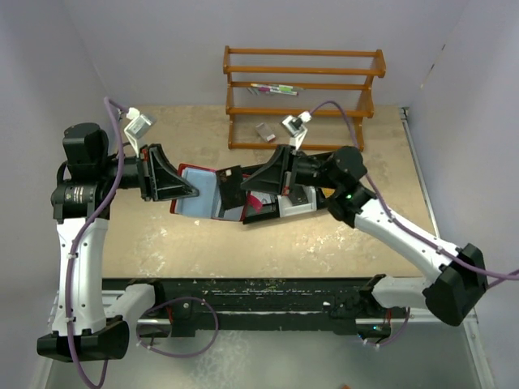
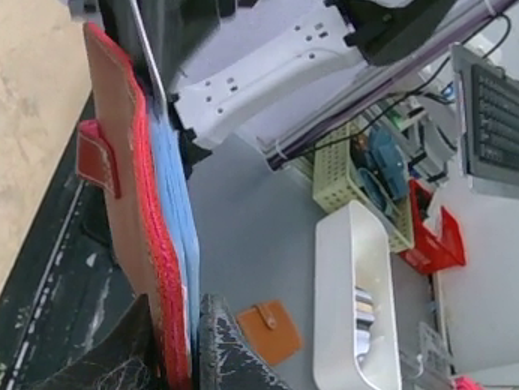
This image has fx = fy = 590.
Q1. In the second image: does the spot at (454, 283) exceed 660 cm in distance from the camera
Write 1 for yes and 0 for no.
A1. 0

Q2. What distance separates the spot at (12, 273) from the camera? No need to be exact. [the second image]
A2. 56 cm

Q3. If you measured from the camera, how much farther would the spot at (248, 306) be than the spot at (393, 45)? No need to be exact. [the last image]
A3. 24 cm

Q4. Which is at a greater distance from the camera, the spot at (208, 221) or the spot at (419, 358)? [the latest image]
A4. the spot at (419, 358)

